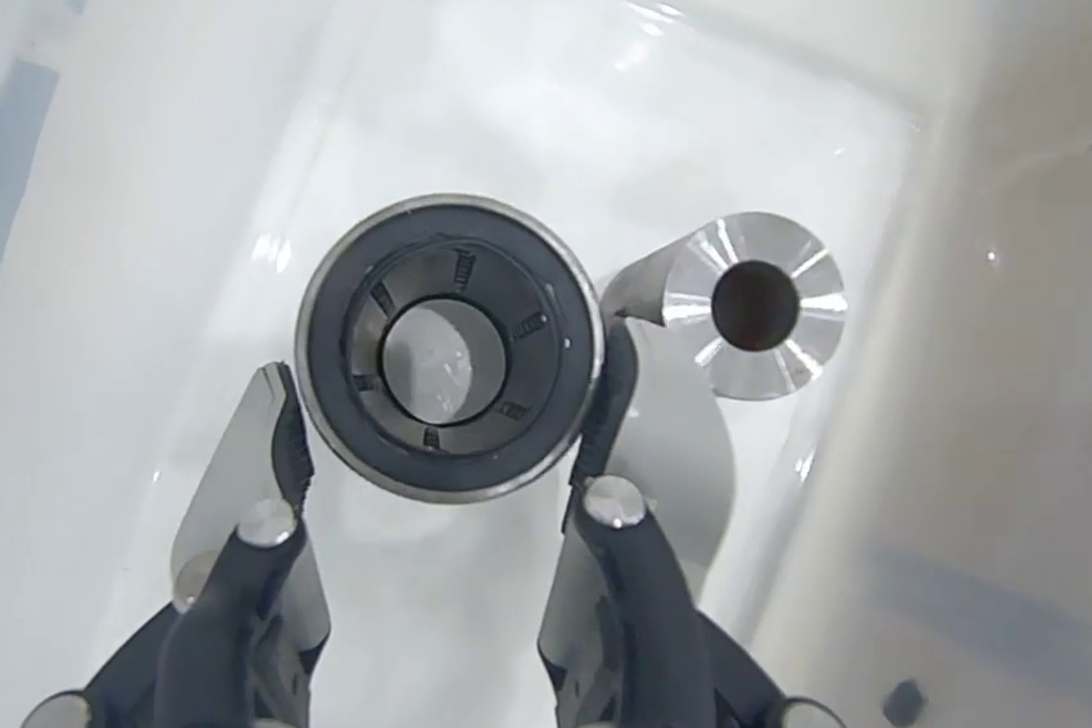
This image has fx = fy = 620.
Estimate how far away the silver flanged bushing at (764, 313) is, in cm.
12.3
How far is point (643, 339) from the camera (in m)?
0.105
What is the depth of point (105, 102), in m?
0.147
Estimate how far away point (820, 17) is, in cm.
15.4
